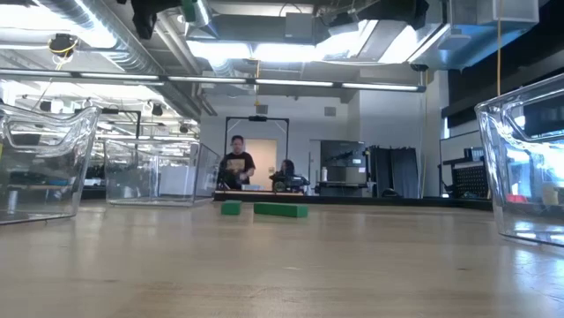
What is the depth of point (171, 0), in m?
0.41
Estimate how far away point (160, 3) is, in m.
0.41
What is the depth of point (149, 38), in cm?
46.5
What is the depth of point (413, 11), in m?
0.43
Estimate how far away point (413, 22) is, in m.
0.42
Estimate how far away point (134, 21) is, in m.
0.44
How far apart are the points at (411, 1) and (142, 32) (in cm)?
40.8
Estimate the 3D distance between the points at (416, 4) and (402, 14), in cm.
4.1
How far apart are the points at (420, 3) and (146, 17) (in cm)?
41.8
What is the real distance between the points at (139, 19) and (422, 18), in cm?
42.7
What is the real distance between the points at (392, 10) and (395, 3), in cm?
1.4
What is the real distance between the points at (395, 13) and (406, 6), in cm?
1.7
